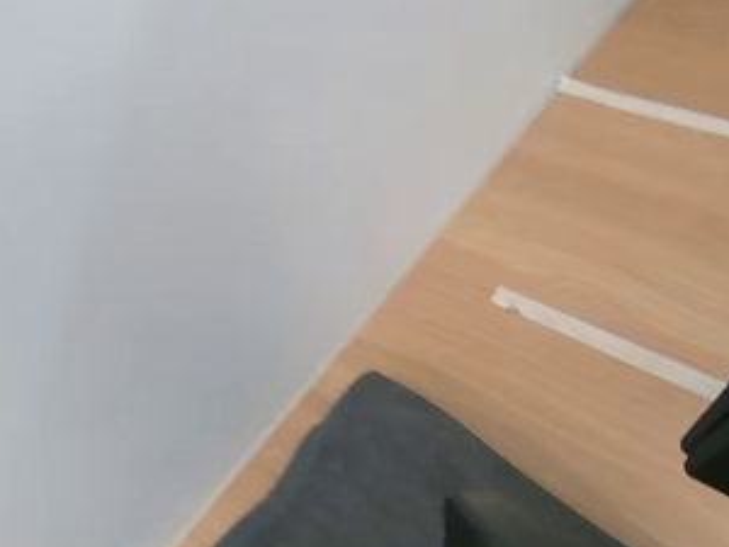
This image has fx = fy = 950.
Depth of the point at (416, 450) from the viewer? -> 0.53 m
How far is the point at (603, 166) from where the picture was taken? -> 0.62 m
Please determine how far apart the point at (603, 166) and the point at (363, 205) are. -> 0.19 m
The point at (251, 283) — depth? -> 0.47 m
Tell me which of the point at (127, 137) and the point at (363, 205) sits nearer to the lens. -> the point at (127, 137)
